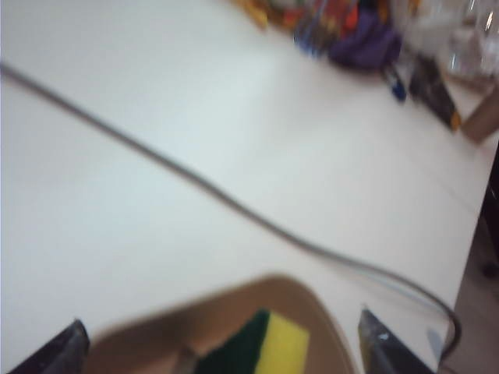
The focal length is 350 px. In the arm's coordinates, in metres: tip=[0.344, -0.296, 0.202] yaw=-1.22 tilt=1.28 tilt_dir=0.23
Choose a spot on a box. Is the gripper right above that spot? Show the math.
Box: pixel (149, 343)
Spot straight below the gripper: below the image
Gap right in the image ≈ 0.000 m
Gap up in the image ≈ 0.043 m
Image right, in the arm's axes = (cos(yaw), sin(yaw)) = (cos(-1.22), sin(-1.22)) = (0.344, -0.939)
Image up, in the arm's axes = (-sin(yaw), cos(yaw)) = (0.939, 0.344)
Move = gap right × image right + gap up × image up = 0.000 × (0.344, -0.939) + 0.043 × (0.939, 0.344) = (0.040, 0.015) m
Goal = tip + move = (0.344, -0.296) + (0.040, 0.015) = (0.384, -0.281) m
Distance to move = √(0.040² + 0.015²) = 0.043 m
Lined up (within 0.02 m)? 0.043 ≥ 0.02, so no
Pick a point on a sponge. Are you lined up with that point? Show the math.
Sponge: pixel (269, 346)
Spot straight below the gripper: below the image
Gap right in the image ≈ 0.048 m
Gap up in the image ≈ 0.025 m
Image right, in the arm's axes = (cos(yaw), sin(yaw)) = (cos(-1.22), sin(-1.22)) = (0.344, -0.939)
Image up, in the arm's axes = (-sin(yaw), cos(yaw)) = (0.939, 0.344)
Move = gap right × image right + gap up × image up = 0.048 × (0.344, -0.939) + 0.025 × (0.939, 0.344) = (0.040, -0.036) m
Goal = tip + move = (0.344, -0.296) + (0.040, -0.036) = (0.384, -0.332) m
Distance to move = √(0.040² + (-0.036)²) = 0.054 m
Lined up (within 0.02 m)? 0.054 ≥ 0.02, so no
